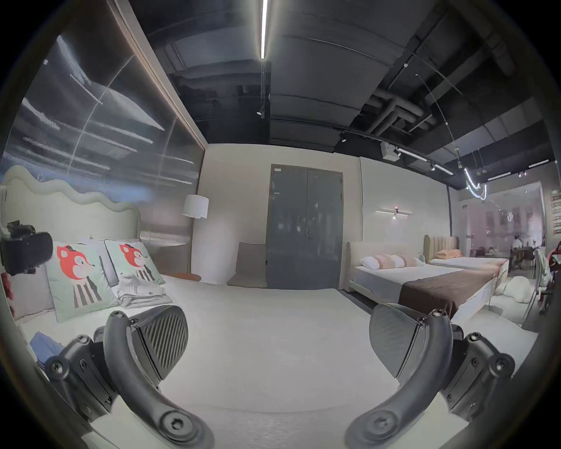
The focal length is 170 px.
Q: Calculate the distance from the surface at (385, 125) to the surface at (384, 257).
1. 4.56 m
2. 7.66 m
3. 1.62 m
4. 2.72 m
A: 4.
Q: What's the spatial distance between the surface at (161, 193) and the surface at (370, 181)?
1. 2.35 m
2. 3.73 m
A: 2.
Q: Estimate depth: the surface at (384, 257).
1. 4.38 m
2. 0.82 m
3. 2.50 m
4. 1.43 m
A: 3.
